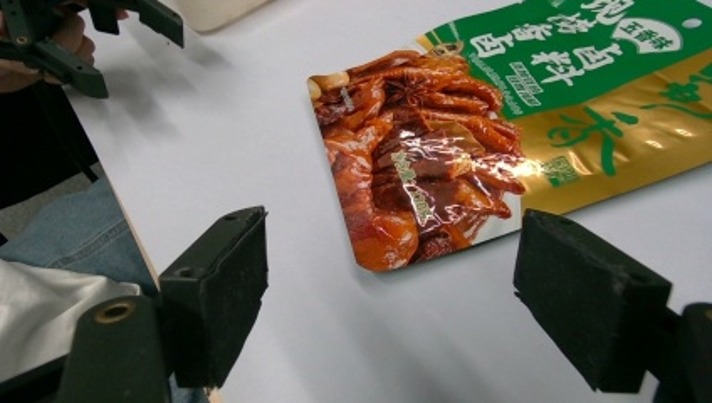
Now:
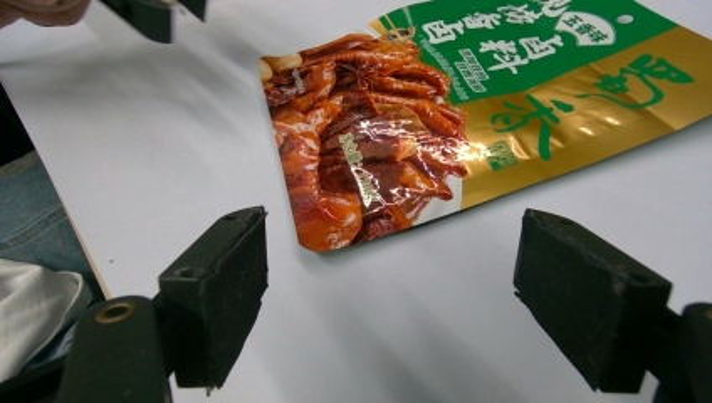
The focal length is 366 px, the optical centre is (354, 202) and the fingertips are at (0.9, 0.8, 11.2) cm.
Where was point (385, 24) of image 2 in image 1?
[431, 39]
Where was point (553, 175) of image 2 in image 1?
[620, 191]
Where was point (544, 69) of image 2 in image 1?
[602, 79]
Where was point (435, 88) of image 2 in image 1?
[487, 103]
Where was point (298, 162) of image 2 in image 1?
[350, 180]
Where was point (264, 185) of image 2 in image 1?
[318, 204]
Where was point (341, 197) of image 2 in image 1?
[396, 215]
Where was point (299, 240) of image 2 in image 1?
[356, 259]
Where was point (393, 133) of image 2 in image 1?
[446, 150]
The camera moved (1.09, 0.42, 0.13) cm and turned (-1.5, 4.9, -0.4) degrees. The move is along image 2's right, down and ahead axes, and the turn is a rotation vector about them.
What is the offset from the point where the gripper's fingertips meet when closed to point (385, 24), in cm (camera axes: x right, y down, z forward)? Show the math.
Same point in image 1: (431, 39)
Lens distortion: small
Corrected for the turn = (431, 39) rotated by (1.5, -4.9, 0.4) degrees = (401, 30)
Parallax in x = 401 - 385 = 16 px
Pixels from centre = 401 - 354 = 47 px
Depth = (focal length * move right - pixels from centre * move ahead) / parallax = (366 * 1.09 - 47 * 0.13) / 16 = (398.94 - 6.11) / 16 = 392.83 / 16 = 24.6 cm
Right of the camera = (x - centre x) * depth / focal length = (385 - 354) * 24.6 / 366 = 2.1 cm
Down from the camera = (y - centre y) * depth / focal length = (24 - 202) * 24.6 / 366 = -12.0 cm
Offset = (right, down, depth) - fingertips = (2.1, -12.0, 24.6) - (0.9, 0.8, 11.2) = (1.2, -12.8, 13.4) cm
If I closed now, would that point be between the fingertips? no
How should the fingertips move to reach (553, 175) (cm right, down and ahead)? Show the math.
Same point in image 1: (620, 191)
Lens distortion: small, but the point shifts too little to triangulate reliably
Depth: about 16.1 cm
Right of the camera = (x - centre x) * depth / focal length = (553 - 354) * 16.1 / 366 = 8.8 cm
Down from the camera = (y - centre y) * depth / focal length = (175 - 202) * 16.1 / 366 = -1.2 cm
Offset = (right, down, depth) - fingertips = (8.8, -1.2, 16.1) - (0.9, 0.8, 11.2) = (7.9, -2.0, 4.9) cm
If I closed now, would that point be between the fingertips? no
